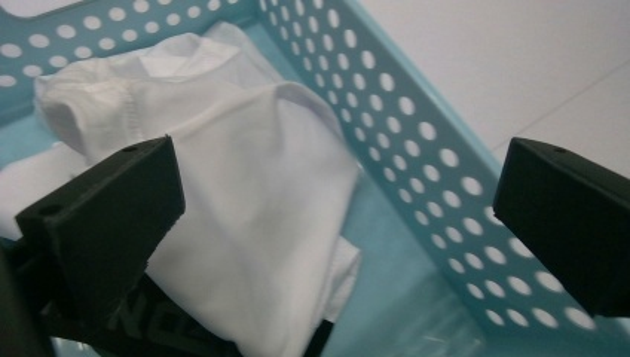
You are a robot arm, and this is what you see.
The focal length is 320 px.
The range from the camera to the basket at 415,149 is 15 centimeters.
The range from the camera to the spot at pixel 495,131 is 22 centimeters.
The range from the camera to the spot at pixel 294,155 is 16 centimeters.
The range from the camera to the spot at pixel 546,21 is 27 centimeters.
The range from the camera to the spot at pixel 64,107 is 12 centimeters.
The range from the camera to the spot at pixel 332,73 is 19 centimeters.
